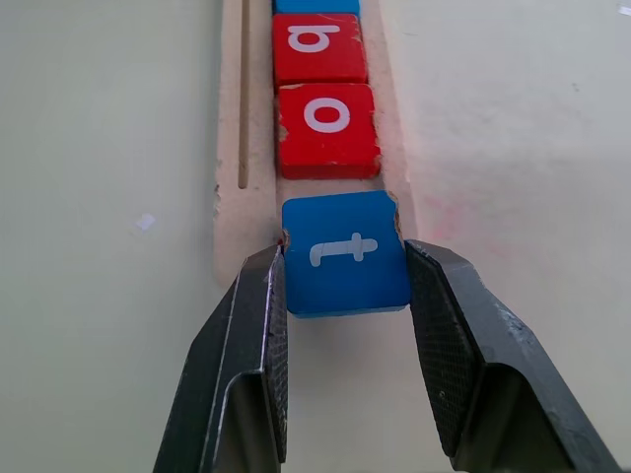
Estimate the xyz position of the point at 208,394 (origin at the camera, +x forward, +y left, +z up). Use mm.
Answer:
(57, 15, -23)

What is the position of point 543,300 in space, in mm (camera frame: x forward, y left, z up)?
(116, -70, -20)

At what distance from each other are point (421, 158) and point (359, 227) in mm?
48

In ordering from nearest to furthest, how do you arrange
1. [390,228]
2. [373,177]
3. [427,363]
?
[427,363] < [390,228] < [373,177]

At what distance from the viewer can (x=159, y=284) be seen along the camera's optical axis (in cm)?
11.4

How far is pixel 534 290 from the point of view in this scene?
117mm

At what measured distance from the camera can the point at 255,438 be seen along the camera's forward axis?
0.062 metres

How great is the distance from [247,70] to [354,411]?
4.63 inches

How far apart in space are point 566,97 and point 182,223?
0.482 ft

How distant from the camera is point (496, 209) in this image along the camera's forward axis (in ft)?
0.419

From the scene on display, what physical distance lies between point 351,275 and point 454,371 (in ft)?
0.118

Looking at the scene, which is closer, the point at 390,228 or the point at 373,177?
the point at 390,228

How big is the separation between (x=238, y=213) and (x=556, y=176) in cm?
10.9

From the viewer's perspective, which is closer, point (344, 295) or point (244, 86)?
point (344, 295)

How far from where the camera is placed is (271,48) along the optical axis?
0.144 m

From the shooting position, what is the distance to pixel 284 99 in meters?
0.127

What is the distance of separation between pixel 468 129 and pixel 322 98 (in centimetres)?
5.4

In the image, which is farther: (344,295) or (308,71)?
(308,71)

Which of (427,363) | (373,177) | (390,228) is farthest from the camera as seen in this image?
(373,177)

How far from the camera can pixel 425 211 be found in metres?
0.126

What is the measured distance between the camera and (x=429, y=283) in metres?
0.080

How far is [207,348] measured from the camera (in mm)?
64

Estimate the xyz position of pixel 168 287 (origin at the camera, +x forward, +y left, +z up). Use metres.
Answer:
(0.114, 0.042, -0.015)
